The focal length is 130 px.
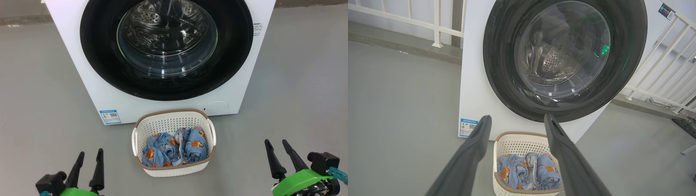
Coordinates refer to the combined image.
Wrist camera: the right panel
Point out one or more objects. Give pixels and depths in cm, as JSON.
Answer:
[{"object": "white railing", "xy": [438, 27], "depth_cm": 105.8}, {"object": "door", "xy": [500, 68], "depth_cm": 39.0}]

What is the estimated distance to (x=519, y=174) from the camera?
1.619ft

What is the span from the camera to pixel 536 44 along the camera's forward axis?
1.393ft

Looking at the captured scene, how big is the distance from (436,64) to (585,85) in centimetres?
110.2

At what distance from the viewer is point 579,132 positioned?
643mm

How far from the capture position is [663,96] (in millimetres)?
1670

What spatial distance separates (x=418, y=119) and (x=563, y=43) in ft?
2.261

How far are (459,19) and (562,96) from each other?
41.99 inches

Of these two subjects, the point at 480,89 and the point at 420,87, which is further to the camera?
the point at 420,87

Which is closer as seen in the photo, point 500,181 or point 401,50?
point 500,181

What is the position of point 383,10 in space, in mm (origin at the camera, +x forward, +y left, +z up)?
(976, 1110, 677)

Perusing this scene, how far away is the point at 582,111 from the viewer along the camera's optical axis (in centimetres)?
50.3

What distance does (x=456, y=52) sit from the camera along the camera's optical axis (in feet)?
3.755

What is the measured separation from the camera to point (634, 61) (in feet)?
1.319

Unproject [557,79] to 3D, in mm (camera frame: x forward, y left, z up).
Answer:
(508, -132, 62)

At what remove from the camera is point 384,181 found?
1.248 ft

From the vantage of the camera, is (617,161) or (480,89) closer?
(480,89)

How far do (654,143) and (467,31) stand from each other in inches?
60.40
